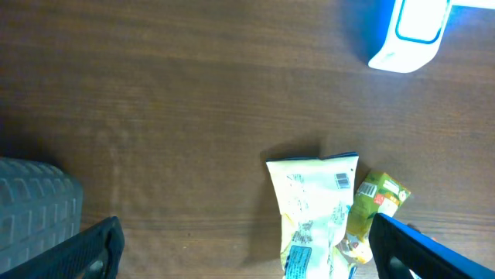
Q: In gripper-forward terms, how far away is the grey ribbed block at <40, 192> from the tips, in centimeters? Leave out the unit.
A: 14.5
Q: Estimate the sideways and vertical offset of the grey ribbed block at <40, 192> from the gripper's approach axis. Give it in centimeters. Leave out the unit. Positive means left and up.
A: [+22.5, -9.7]
